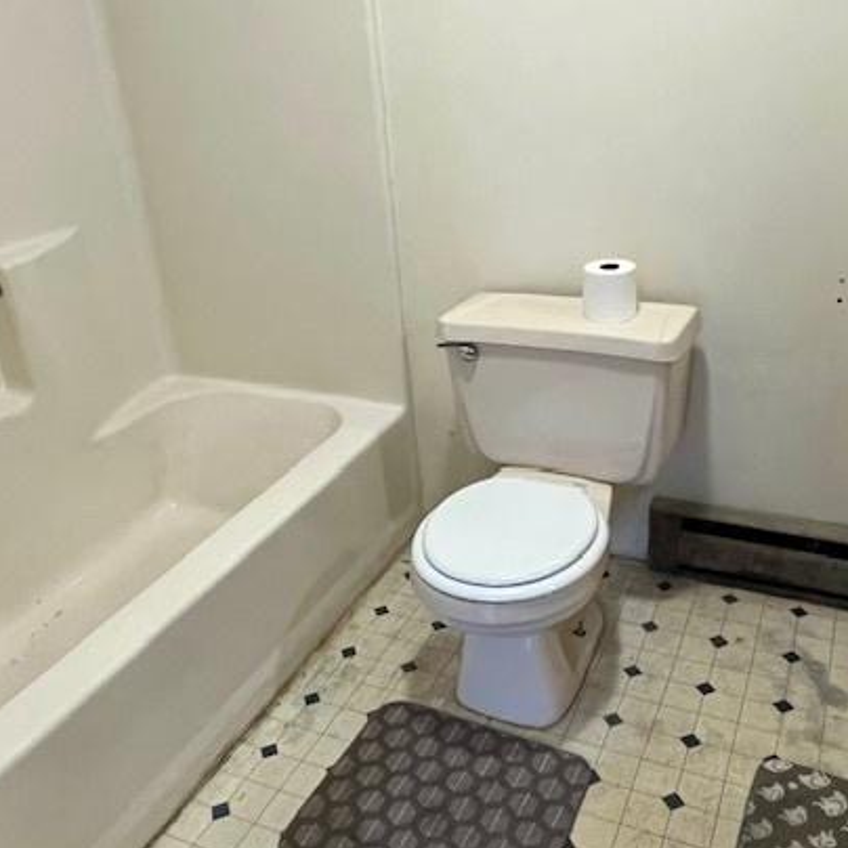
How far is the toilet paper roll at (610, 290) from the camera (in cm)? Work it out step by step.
Edge pixels: (610, 258), (610, 322)
True size ≈ 12.8 cm
Apparent size = 322 − 258 = 64 px
Focal length ≈ 900 px
Distance from the camera = focal length × true size ÷ apparent size = 900 × 12.8 ÷ 64 = 180.0 cm
